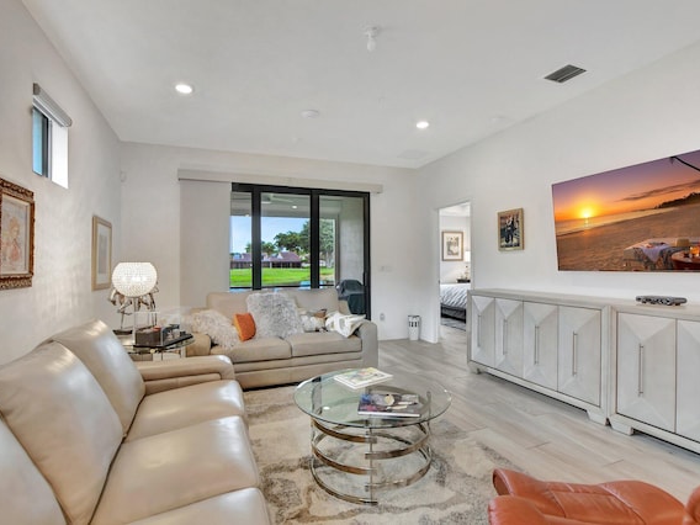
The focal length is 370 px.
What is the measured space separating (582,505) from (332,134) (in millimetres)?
3939

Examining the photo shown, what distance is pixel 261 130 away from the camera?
409 cm

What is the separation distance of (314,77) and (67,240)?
225 cm

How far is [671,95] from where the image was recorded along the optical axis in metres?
2.67

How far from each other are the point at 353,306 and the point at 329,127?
2724 mm

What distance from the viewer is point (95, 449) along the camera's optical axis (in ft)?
4.13

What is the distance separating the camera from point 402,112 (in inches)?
143

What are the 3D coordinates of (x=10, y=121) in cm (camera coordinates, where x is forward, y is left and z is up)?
(190, 177, 74)

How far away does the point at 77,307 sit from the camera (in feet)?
9.39

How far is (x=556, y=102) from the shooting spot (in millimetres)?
3430

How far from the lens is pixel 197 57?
2.63 metres

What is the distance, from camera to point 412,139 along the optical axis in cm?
447

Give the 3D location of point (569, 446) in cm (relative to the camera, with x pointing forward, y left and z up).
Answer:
(240, -144, -120)

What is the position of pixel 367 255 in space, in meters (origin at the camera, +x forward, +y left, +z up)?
(5.67, -0.27, 0.10)

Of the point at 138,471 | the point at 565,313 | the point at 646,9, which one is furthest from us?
the point at 565,313

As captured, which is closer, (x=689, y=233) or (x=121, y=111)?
(x=689, y=233)

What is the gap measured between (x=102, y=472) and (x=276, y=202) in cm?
424

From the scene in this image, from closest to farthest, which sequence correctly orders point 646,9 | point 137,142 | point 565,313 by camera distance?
point 646,9 < point 565,313 < point 137,142

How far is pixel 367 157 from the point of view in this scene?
521 centimetres

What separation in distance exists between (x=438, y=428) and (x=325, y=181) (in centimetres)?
369

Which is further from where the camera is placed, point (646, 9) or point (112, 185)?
point (112, 185)

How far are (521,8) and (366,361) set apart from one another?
10.5ft

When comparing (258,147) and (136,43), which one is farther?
(258,147)
